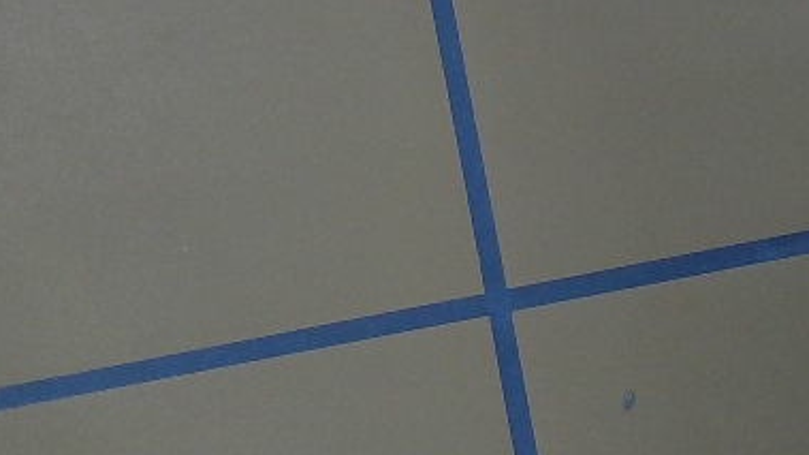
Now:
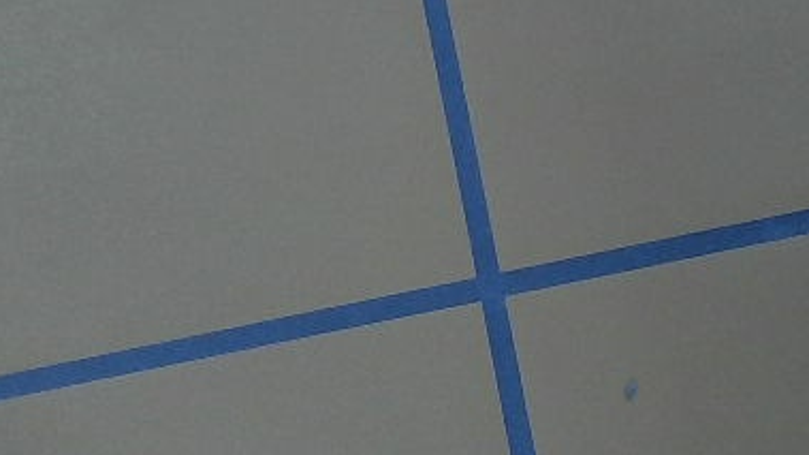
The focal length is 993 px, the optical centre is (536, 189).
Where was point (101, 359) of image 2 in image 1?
[137, 366]
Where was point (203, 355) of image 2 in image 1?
[231, 364]
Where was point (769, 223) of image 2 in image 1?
[762, 244]
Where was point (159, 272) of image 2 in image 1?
[190, 286]
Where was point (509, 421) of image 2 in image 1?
[513, 430]
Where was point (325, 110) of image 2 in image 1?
[345, 135]
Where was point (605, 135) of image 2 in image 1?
[606, 160]
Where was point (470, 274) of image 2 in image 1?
[479, 290]
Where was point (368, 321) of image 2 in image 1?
[383, 334]
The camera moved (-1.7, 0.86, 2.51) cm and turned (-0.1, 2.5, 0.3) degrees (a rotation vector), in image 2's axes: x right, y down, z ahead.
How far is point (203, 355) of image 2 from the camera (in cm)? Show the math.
Match in image 1: (231, 364)
Lens distortion: small
With the camera's turn undone = (231, 364) rotated by (0.1, -2.5, -0.3) degrees = (184, 366)
Disparity in x = 184 - 203 = -19 px
Pixels from centre = 184 - 536 = -352 px
Depth = (focal length * move right - pixels from centre * move ahead) / disparity = (993 * (-1.7) - (-352) * 2.51) / (-19) = (-1688.1 - (-883.52)) / (-19) = -804.58 / (-19) = 42.3 cm
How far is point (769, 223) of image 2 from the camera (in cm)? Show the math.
Match in image 1: (762, 244)
Lens distortion: small
With the camera's turn undone = (762, 244) rotated by (0.1, -2.5, -0.3) degrees = (717, 241)
Disparity in x = 717 - 769 = -52 px
Pixels from centre = 717 - 536 = 181 px
Depth = (focal length * move right - pixels from centre * move ahead) / disparity = (993 * (-1.7) - 181 * 2.51) / (-52) = (-1688.1 - 454.31) / (-52) = -2142.41 / (-52) = 41.2 cm
